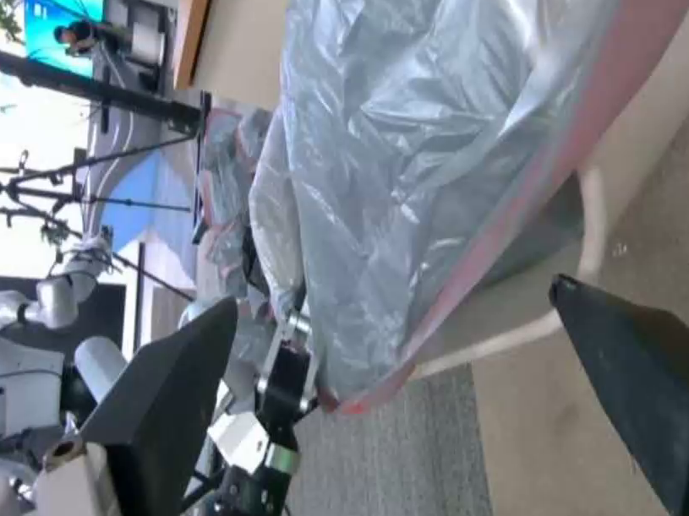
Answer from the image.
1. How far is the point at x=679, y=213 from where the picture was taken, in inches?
about 15.2in
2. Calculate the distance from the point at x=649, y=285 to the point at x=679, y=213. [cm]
about 5.9cm
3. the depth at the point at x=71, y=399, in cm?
about 143.3cm
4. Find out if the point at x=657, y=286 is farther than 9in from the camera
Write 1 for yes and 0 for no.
1
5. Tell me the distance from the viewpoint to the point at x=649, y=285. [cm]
about 40.5cm
